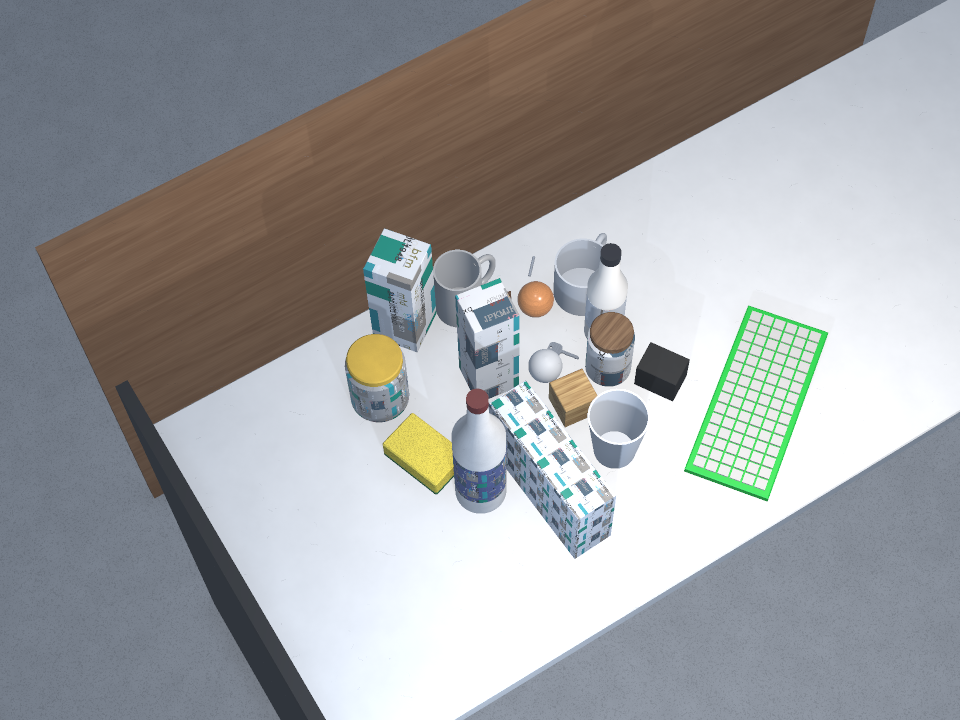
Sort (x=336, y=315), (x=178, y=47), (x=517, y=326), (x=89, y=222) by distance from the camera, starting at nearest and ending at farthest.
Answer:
(x=517, y=326) < (x=89, y=222) < (x=336, y=315) < (x=178, y=47)

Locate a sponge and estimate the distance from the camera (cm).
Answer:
[421,453], 247.1 cm

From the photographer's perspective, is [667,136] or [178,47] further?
[178,47]

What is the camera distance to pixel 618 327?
2471 millimetres

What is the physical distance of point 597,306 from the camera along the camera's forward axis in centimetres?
248.9

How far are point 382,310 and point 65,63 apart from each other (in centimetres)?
168.1

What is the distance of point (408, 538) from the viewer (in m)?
2.448

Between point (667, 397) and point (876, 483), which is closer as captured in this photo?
point (667, 397)

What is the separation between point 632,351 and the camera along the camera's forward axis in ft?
8.194

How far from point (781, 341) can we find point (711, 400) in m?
0.150

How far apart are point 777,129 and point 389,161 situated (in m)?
0.654

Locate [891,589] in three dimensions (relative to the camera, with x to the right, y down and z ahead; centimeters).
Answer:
(79.3, 44.2, 322.7)

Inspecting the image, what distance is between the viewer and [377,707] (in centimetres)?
233.0

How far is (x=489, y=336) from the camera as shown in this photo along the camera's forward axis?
2.381 meters

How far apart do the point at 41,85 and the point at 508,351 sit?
72.41 inches

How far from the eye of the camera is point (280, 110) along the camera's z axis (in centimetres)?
378.6

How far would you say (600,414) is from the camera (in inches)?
97.13

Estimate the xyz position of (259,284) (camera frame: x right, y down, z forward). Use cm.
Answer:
(-38.6, -13.2, 293.2)
